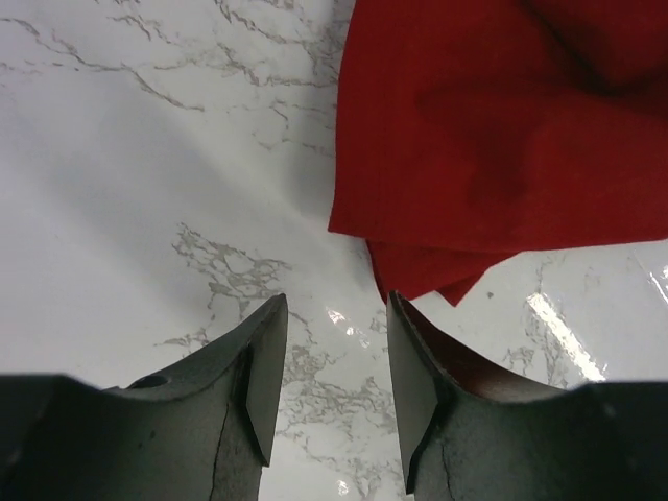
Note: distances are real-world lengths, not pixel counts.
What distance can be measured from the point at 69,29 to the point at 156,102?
0.034 m

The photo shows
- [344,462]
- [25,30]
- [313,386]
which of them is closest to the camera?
[25,30]

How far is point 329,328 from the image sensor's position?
193mm

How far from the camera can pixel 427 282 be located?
0.172 m

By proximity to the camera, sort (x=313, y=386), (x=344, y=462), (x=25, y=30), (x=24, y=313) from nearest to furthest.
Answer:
(x=25, y=30)
(x=24, y=313)
(x=313, y=386)
(x=344, y=462)

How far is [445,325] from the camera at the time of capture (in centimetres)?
20.5

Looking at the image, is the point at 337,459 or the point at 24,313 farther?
the point at 337,459

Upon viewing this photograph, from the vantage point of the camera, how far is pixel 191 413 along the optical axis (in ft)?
0.179

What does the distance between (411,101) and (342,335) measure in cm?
10.8

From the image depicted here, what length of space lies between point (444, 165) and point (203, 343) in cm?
12.8

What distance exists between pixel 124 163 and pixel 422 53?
0.119m

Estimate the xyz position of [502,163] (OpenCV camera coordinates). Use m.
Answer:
(0.061, -0.033, 0.154)

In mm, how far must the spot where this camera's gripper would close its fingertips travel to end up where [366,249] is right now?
41

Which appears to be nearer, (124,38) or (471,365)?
(471,365)

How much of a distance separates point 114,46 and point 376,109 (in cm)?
9.4

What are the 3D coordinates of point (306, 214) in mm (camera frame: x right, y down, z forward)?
(-14, -16, 173)

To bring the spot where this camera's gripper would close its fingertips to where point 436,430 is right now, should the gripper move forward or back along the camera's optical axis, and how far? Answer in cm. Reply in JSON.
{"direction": "back", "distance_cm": 7.6}

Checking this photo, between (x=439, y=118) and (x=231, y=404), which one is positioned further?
(x=439, y=118)

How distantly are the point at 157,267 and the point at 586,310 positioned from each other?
216 millimetres

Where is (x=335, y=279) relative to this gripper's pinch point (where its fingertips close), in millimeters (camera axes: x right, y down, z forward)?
(0, -6, 36)

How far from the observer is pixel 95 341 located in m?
0.173

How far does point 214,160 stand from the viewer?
0.520 ft

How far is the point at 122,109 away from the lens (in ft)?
0.482

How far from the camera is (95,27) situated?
0.137m

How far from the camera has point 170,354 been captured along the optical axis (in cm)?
18.1

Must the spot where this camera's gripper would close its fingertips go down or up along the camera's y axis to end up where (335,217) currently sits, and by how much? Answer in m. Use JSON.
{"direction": "up", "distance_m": 0.032}

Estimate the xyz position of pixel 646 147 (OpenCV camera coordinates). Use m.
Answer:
(0.111, -0.038, 0.147)
